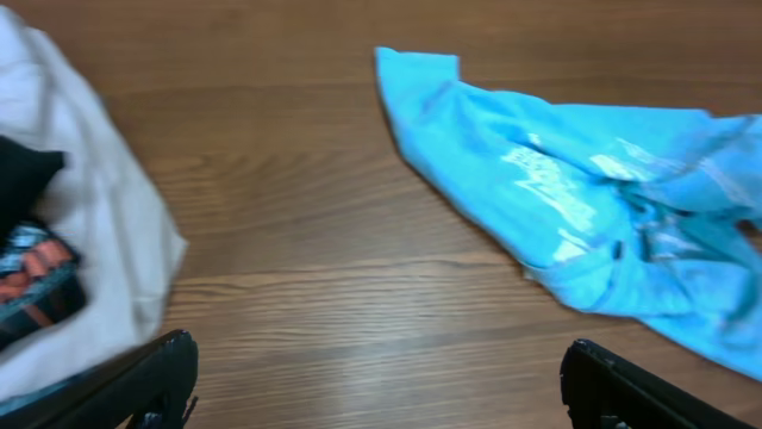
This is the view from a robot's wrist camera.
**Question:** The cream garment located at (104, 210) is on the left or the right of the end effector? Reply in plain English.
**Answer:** The side of the gripper that the cream garment is on is the left.

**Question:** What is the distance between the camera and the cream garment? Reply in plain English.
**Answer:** The picture puts the cream garment at a depth of 29.1 centimeters.

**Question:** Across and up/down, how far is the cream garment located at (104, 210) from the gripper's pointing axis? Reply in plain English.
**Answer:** The in-plane displacement from the gripper axis to the cream garment located at (104, 210) amounts to 21.1 centimeters to the left and 5.2 centimeters down.

